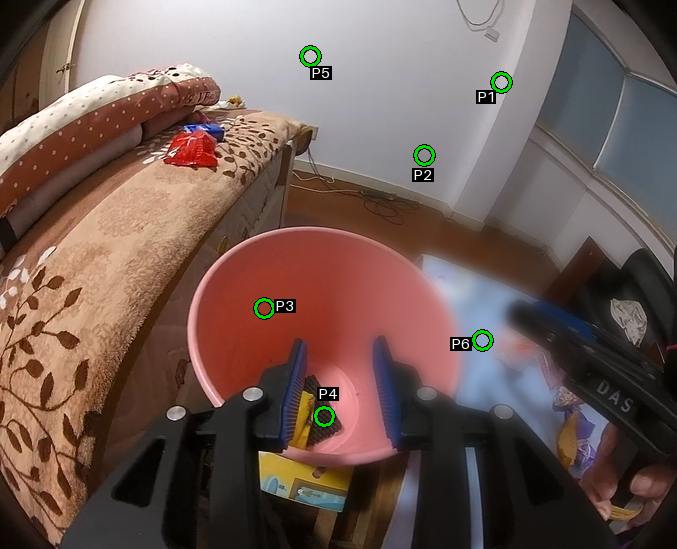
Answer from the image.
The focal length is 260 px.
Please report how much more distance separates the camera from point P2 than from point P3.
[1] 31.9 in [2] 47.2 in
[2]
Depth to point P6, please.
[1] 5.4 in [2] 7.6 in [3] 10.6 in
[3]
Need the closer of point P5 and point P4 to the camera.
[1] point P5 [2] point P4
[2]
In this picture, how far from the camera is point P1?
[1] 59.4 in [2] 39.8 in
[2]
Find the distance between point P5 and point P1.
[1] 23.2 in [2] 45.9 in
[2]
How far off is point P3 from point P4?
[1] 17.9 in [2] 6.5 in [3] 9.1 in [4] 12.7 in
[2]
